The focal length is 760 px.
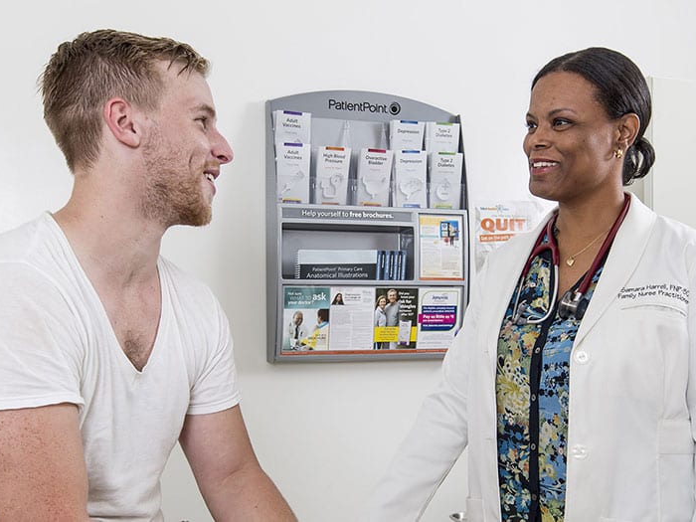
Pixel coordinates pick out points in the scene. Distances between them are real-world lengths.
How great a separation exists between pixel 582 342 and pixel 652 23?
5.12 ft

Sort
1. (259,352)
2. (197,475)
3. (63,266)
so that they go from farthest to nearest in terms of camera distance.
(259,352) > (197,475) > (63,266)

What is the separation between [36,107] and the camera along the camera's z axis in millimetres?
1839

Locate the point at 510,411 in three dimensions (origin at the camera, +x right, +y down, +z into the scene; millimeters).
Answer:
(294, 272, 1383)

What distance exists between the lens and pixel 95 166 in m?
1.26

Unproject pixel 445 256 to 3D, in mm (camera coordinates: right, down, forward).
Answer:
(271, -14, 2111)

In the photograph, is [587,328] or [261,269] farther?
[261,269]

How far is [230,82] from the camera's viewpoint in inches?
78.4

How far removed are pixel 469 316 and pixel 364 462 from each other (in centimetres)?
73

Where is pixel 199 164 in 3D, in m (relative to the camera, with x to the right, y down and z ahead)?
(-0.26, -0.17, 1.33)

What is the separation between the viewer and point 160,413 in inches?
49.7

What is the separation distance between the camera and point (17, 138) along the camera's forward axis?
1826mm

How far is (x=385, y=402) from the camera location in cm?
213

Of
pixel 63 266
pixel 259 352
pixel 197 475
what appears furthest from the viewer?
pixel 259 352

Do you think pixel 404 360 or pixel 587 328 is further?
pixel 404 360

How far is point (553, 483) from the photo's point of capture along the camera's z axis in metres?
1.31

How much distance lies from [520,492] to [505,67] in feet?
4.45

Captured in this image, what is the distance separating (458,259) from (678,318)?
913 mm

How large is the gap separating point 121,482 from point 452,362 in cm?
69

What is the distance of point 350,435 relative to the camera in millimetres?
2094

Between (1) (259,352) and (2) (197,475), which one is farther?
(1) (259,352)

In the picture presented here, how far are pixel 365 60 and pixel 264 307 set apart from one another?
74 cm

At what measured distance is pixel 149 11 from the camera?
6.30 feet
